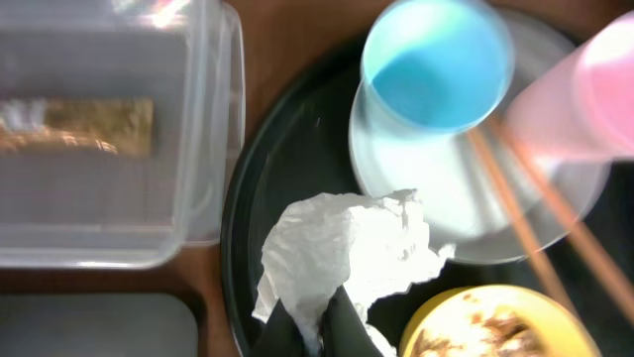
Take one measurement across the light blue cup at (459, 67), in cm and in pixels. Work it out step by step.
Actual size ≈ 7.8 cm
Edges: (362, 67), (513, 67)
Size in pixels = 513 − 362 = 151 px
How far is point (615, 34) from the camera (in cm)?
16.5
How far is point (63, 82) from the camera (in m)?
0.261
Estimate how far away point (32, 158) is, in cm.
25.4
